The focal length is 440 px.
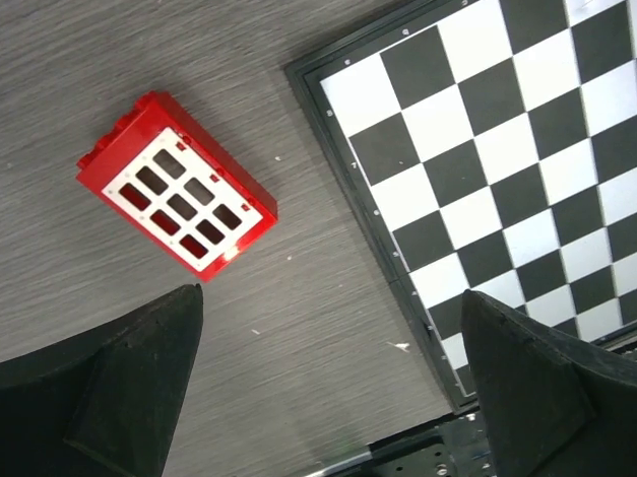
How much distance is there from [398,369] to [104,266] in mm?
247

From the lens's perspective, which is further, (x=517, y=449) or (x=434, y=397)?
(x=434, y=397)

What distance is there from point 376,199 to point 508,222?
0.10m

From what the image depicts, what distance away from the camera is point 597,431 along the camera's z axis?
69 millimetres

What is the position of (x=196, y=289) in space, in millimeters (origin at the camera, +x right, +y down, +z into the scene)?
(-39, 17, 144)

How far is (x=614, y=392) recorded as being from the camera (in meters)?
0.06

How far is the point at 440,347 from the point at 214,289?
0.18 m

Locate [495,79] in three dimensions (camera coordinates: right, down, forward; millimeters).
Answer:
(105, -94, 254)

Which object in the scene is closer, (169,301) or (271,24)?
(169,301)

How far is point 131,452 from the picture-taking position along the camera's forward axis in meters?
0.10

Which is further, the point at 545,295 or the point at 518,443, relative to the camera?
the point at 545,295

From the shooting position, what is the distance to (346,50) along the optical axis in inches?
9.42

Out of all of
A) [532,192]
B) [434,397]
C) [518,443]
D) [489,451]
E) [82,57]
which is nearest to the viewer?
[518,443]

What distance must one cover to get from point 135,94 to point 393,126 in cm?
15.2

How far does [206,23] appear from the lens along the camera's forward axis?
247mm

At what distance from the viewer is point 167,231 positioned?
26.3 cm

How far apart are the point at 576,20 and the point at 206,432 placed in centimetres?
41.1

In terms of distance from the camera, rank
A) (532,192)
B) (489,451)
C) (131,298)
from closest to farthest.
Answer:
(532,192) < (131,298) < (489,451)

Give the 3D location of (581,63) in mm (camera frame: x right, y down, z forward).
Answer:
(158, -105, 254)

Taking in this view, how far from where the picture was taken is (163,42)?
249 millimetres

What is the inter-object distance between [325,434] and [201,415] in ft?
0.37

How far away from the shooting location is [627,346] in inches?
15.47

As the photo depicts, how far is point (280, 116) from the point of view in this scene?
27.3cm
